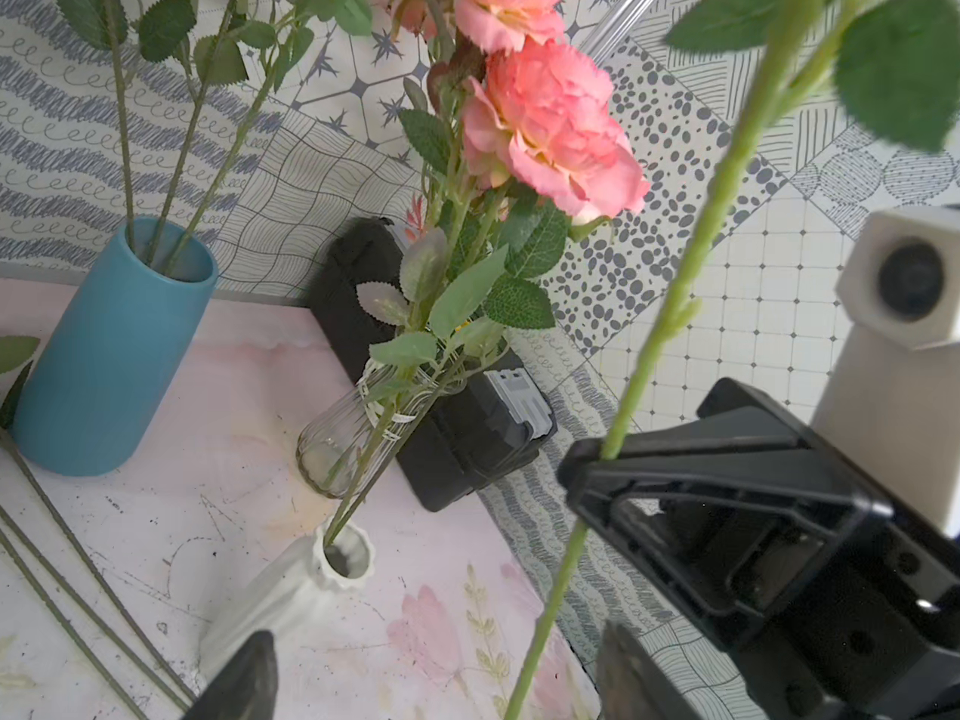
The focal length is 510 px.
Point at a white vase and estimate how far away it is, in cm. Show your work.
Location: (294, 593)
Endpoints: (257, 575), (302, 629)
Span in the image = √((302 - 257)² + (629 - 575)²) = 70 px
Real span ≈ 5.0 cm
Depth = focal length · real span / span in the image = 510 · 5.0 / 70 = 36.4 cm
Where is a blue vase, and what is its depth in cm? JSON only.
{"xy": [118, 344], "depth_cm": 36.4}
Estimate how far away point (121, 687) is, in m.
0.372
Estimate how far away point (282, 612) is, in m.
0.355
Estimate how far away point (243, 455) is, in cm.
57.8
